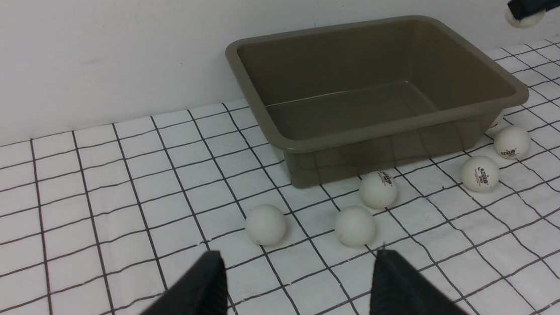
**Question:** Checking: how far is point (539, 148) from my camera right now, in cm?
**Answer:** 57.2 centimeters

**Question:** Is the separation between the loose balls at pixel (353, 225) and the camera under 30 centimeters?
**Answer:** no

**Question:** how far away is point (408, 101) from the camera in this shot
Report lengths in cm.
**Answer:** 64.6 centimeters

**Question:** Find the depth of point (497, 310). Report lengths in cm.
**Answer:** 39.7 centimeters

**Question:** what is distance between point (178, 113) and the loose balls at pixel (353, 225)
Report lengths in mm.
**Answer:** 303 millimeters

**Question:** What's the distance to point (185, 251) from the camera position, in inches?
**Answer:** 17.5 inches

